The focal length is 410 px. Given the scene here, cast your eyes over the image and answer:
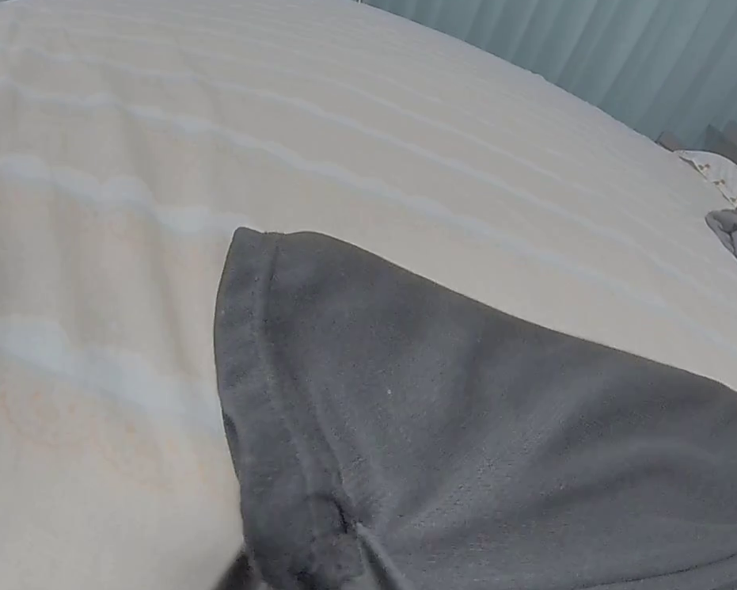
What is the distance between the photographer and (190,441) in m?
0.09

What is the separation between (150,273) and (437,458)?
107mm

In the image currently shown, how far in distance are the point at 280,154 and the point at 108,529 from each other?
0.19 metres

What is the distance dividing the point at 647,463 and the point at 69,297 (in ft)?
0.70

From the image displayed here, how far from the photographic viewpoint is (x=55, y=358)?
0.09 m

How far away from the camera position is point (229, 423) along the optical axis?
0.10 metres

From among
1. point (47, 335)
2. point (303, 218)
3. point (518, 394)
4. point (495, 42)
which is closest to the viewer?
point (47, 335)

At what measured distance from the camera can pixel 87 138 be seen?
0.16 m

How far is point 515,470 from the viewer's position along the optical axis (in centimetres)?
11.9

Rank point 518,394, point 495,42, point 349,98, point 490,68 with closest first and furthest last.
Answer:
1. point 518,394
2. point 349,98
3. point 490,68
4. point 495,42

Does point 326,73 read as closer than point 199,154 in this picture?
No

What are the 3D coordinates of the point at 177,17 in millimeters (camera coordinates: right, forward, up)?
(-200, 375, 312)

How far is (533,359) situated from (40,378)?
16.4 centimetres

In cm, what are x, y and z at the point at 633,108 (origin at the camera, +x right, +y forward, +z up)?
(105.3, 141.6, 72.9)

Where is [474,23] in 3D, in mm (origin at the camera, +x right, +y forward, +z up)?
(392, 1292, 947)

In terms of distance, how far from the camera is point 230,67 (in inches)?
11.24

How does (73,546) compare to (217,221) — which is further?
(217,221)

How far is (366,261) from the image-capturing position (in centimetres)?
15.1

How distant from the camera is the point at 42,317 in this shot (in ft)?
0.31

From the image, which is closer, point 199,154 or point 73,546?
point 73,546

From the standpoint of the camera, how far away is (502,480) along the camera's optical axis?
0.12 m

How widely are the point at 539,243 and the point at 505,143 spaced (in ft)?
0.57

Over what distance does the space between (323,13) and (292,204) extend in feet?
2.19
